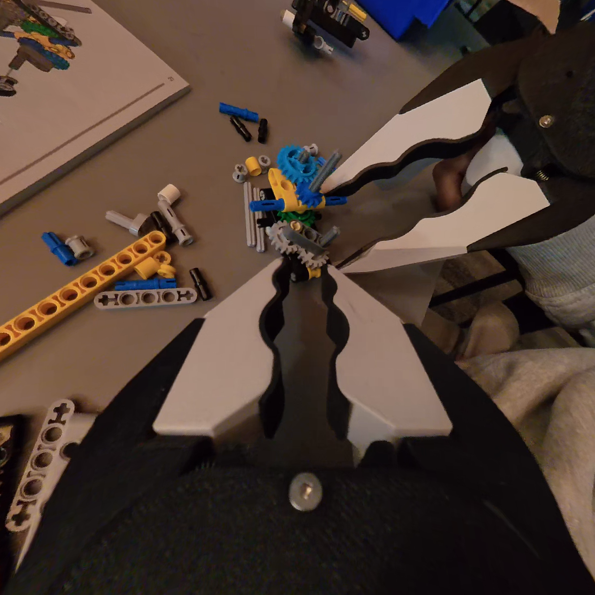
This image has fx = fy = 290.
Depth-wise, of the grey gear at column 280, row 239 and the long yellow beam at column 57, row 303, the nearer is the long yellow beam.
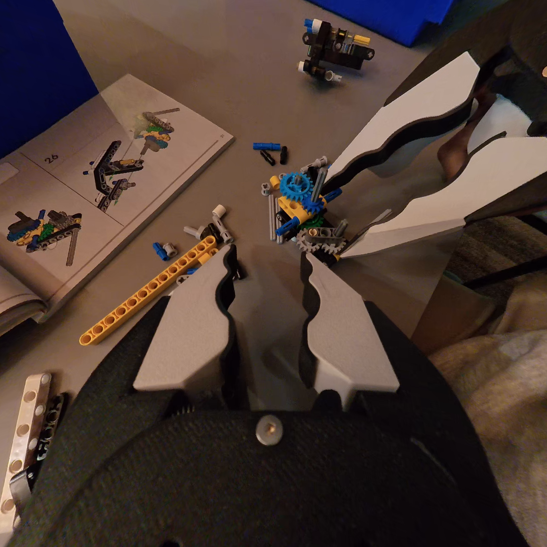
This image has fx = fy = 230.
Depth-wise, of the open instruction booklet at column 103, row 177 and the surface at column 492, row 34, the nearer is the surface at column 492, row 34.
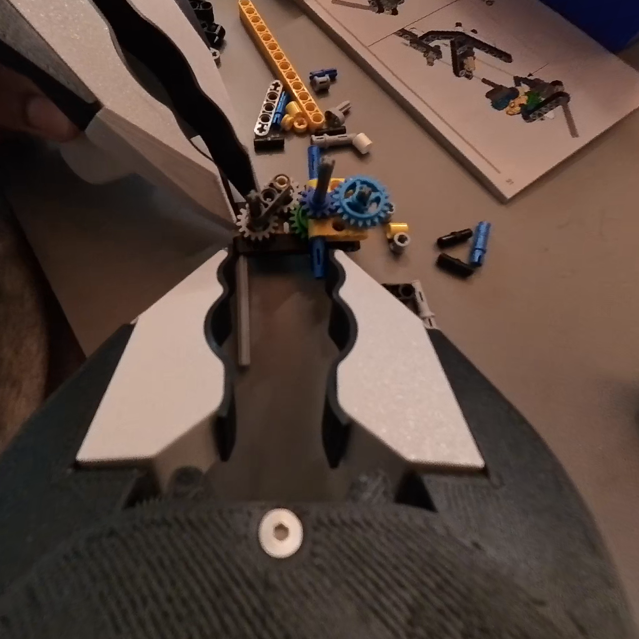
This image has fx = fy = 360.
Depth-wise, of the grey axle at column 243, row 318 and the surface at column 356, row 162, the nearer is the grey axle at column 243, row 318.
